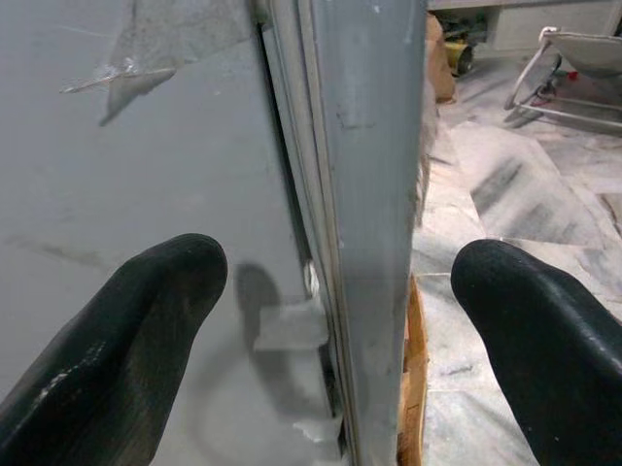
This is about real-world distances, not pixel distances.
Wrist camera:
the spot at pixel (555, 425) distance from the spot at pixel (91, 81):
5.3 inches
nearer to lens (the spot at pixel (247, 180) / the spot at pixel (242, 342)):
The spot at pixel (247, 180)
measured depth of the spot at pixel (418, 31):
3.5 inches
